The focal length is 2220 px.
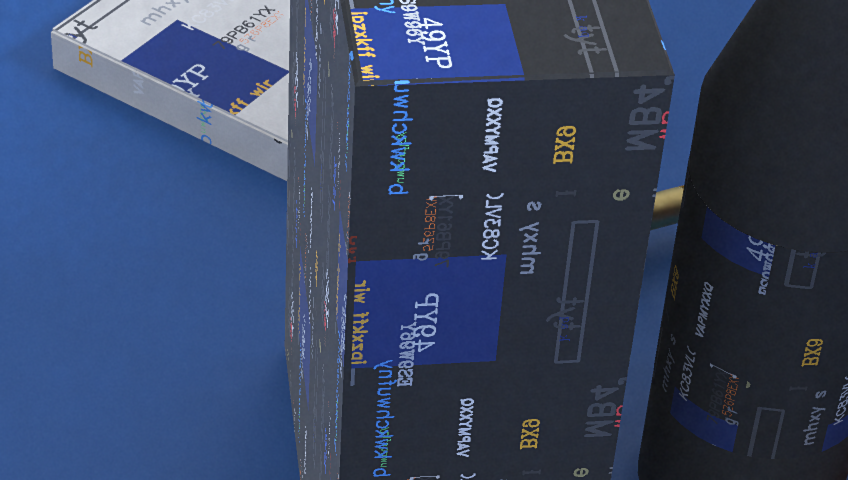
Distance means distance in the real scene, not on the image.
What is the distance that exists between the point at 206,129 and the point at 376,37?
31.1 centimetres

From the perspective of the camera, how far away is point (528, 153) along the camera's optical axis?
455 millimetres

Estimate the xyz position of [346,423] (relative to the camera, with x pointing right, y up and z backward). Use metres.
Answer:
(-0.018, -0.041, -0.501)

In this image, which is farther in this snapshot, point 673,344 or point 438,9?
point 673,344

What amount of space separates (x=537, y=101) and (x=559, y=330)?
0.065 meters

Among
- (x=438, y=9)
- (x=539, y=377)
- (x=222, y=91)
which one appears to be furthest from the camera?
(x=222, y=91)

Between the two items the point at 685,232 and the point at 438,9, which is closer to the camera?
the point at 438,9

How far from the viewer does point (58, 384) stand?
66.6cm

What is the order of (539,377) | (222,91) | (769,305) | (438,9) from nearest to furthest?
(438,9), (539,377), (769,305), (222,91)

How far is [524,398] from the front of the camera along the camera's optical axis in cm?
50.3

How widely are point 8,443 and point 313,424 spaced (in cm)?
11.3

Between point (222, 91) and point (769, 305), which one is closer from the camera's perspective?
point (769, 305)

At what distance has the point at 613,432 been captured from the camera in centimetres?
51.4

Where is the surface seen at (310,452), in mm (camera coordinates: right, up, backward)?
(-31, -57, -597)

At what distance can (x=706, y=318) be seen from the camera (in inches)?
22.95

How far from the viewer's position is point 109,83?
77.1 centimetres

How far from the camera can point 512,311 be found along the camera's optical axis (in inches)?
19.07

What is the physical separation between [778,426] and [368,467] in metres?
0.136

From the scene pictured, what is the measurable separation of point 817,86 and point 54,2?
1.209ft

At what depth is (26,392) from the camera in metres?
0.663

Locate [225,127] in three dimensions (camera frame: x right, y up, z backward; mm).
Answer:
(-67, 38, -747)

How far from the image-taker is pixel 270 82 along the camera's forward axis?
2.484 feet

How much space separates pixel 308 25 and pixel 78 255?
196mm
